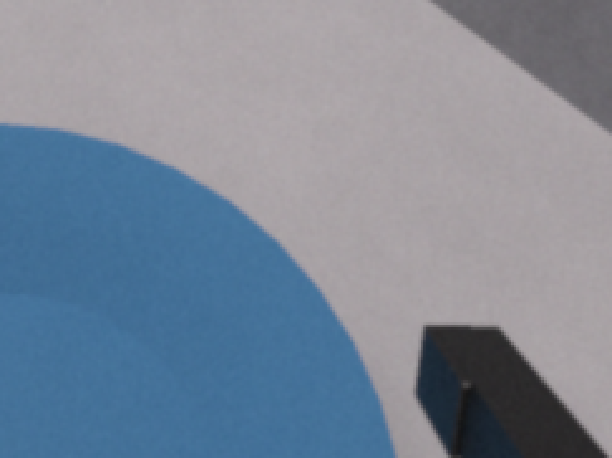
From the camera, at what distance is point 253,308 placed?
243mm

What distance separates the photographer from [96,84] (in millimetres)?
270

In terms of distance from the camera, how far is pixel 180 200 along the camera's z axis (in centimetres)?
24.2

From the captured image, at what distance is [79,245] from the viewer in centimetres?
23.6

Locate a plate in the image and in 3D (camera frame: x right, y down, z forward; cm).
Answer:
(16, 434), at (-7.5, 5.4, 21.5)

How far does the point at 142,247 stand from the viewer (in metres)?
0.240

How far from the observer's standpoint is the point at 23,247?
0.756 ft
